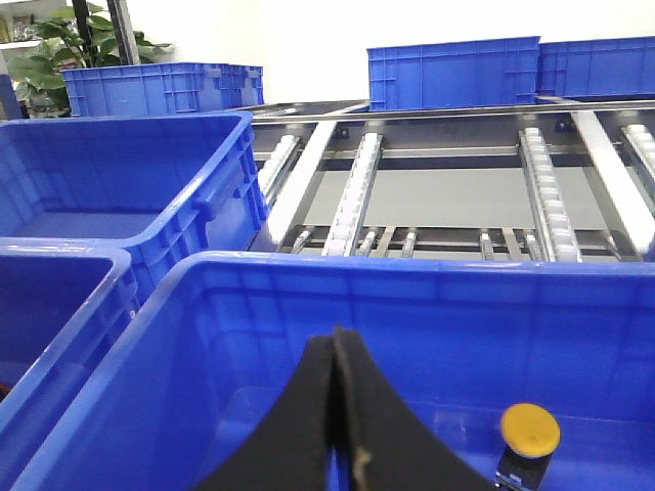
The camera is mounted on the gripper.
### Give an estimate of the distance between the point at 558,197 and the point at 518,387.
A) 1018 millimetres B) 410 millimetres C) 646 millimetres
B

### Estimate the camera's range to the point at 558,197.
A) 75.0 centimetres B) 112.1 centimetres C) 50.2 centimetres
A

